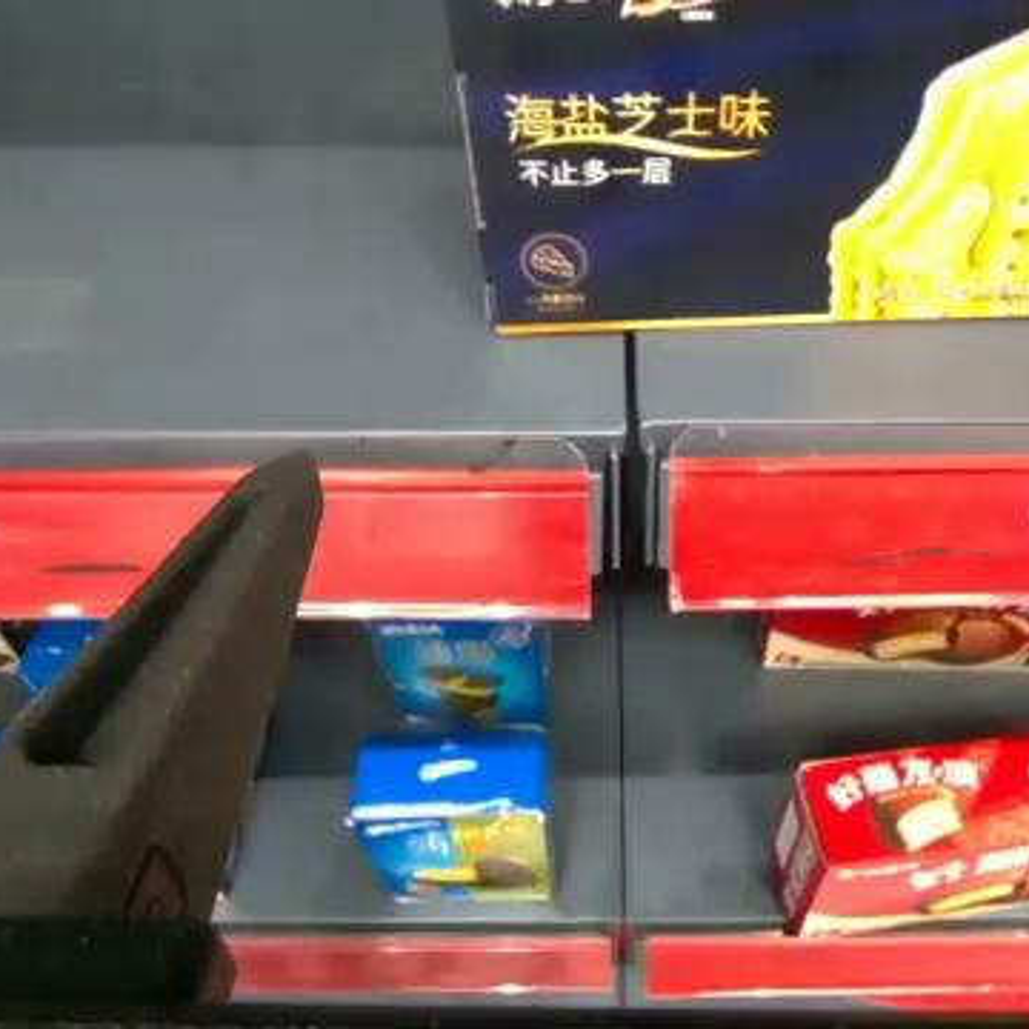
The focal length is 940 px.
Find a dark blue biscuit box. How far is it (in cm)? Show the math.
Location: (447, 801)
Opposite edges: (350, 822), (544, 813)
Size in the image = sqrt((544 - 350)^2 + (822 - 813)^2) = 194 px
True size: about 9.7 cm
Distance = focal length * true size / size in the image = 940 * 9.7 / 194 = 47.0 cm
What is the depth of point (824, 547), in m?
0.238
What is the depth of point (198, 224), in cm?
29.2
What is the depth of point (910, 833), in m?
0.470
